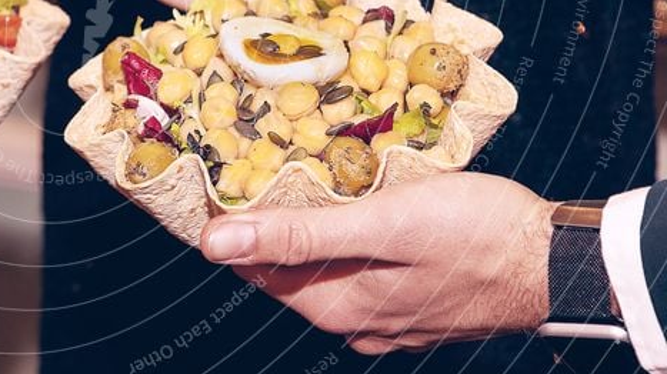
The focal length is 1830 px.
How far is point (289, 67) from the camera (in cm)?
78.2
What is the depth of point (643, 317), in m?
0.769
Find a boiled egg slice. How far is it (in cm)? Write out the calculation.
Location: (280, 52)
Endpoints: (219, 42), (349, 63)
Apparent size = sqrt((349 - 219)^2 + (63 - 42)^2) = 132 px
Actual size: about 5.7 cm
Depth = focal length * actual size / apparent size = 1830 * 5.7 / 132 = 79.0 cm
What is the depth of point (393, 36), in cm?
82.2
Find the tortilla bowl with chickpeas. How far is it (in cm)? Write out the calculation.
Location: (287, 102)
Endpoints: (64, 132), (502, 76)
Apparent size = sqrt((502 - 64)^2 + (132 - 76)^2) = 442 px
Actual size: about 19.0 cm
Depth = focal length * actual size / apparent size = 1830 * 19.0 / 442 = 78.7 cm
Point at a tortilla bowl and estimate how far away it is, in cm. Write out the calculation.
Location: (296, 180)
Endpoints: (103, 176), (506, 82)
Apparent size = sqrt((506 - 103)^2 + (176 - 82)^2) = 414 px
Actual size: about 17.8 cm
Depth = focal length * actual size / apparent size = 1830 * 17.8 / 414 = 78.7 cm
